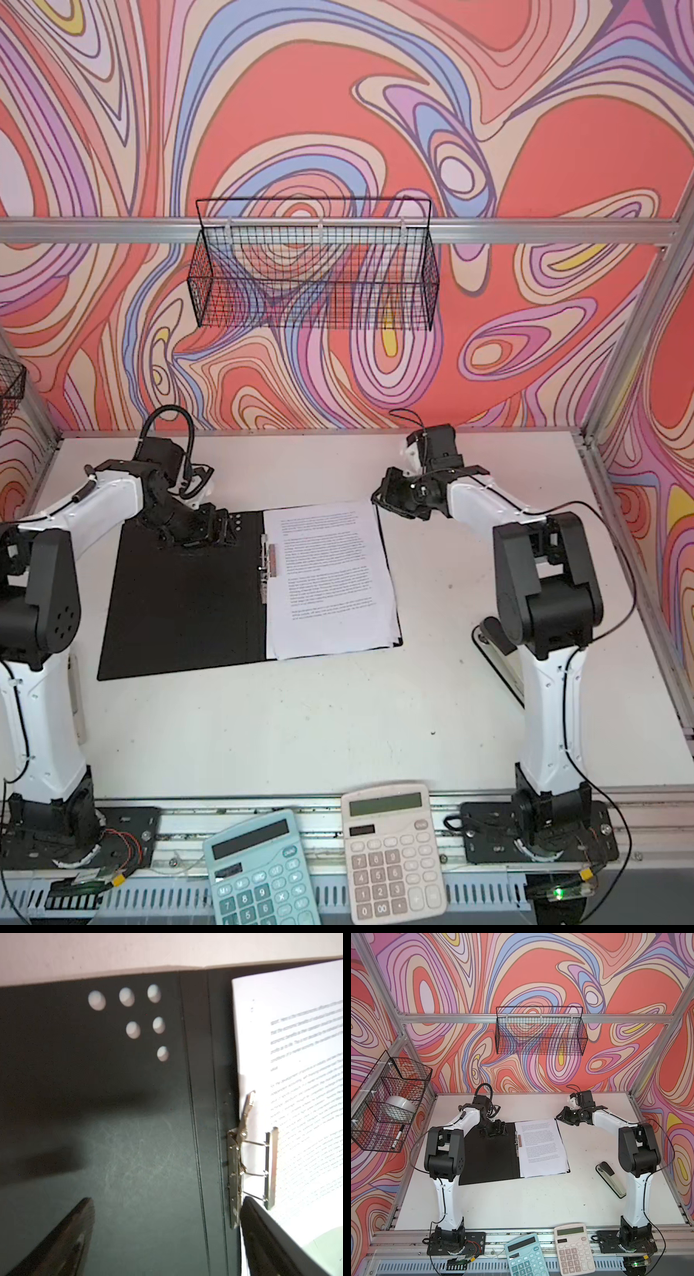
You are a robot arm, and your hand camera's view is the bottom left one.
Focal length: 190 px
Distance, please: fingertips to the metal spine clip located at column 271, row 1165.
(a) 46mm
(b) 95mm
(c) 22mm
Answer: b
